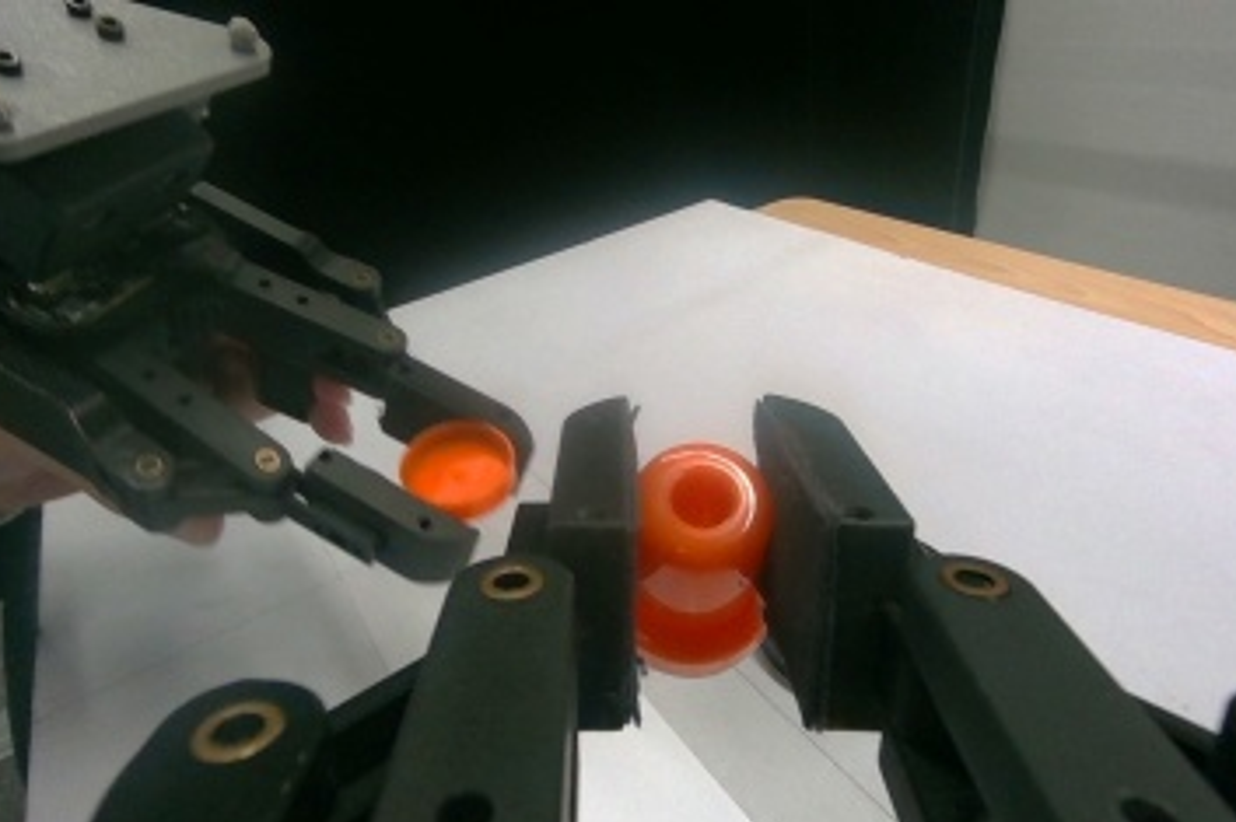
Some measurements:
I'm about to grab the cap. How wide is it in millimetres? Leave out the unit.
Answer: 27
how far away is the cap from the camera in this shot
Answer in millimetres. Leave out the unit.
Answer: 179
